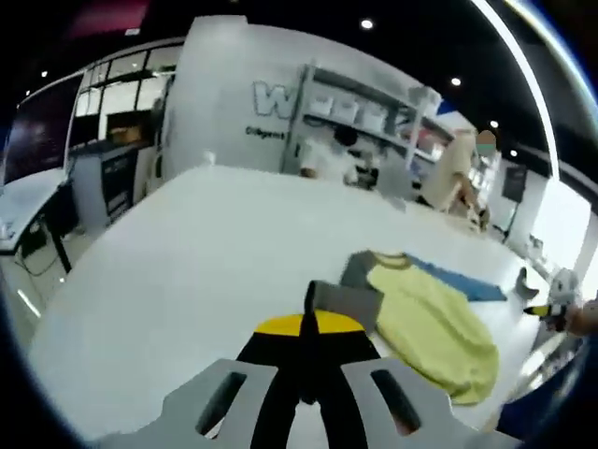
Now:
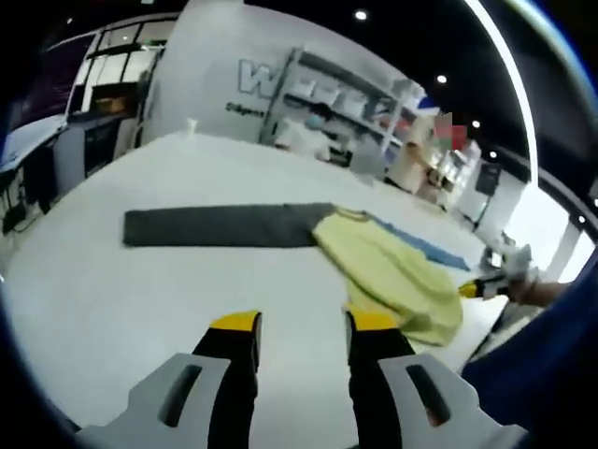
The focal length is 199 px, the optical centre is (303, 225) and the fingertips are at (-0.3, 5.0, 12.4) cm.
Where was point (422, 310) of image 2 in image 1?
[465, 375]
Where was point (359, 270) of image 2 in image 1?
[407, 341]
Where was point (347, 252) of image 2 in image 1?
[393, 317]
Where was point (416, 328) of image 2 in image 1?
[457, 394]
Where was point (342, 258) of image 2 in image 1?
[390, 329]
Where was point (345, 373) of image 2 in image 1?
out of view
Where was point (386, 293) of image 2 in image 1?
[433, 364]
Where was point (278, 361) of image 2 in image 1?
out of view
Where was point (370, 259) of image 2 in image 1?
[416, 320]
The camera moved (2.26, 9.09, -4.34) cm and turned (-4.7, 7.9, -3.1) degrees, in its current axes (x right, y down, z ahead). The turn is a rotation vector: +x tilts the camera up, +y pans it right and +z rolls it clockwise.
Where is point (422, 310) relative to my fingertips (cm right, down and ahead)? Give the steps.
Match in image 1: (465, 375)
Lens distortion: too large to triangulate
Depth by eye ≈ 22.9 cm
Right of the camera ≈ 17.0 cm
Down from the camera ≈ 12.2 cm
From the fingertips = (right, down, depth) - fingertips = (17.0, 12.2, 22.9) - (-0.3, 5.0, 12.4) = (17.3, 7.2, 10.5) cm
Between the fingers? no
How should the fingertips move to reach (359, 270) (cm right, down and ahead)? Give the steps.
Match in image 1: (407, 341)
Lens distortion: too large to triangulate
Depth by eye ≈ 30.8 cm
Right of the camera ≈ 9.0 cm
Down from the camera ≈ 7.4 cm
From the fingertips = (right, down, depth) - fingertips = (9.0, 7.4, 30.8) - (-0.3, 5.0, 12.4) = (9.3, 2.4, 18.4) cm
Between the fingers? no
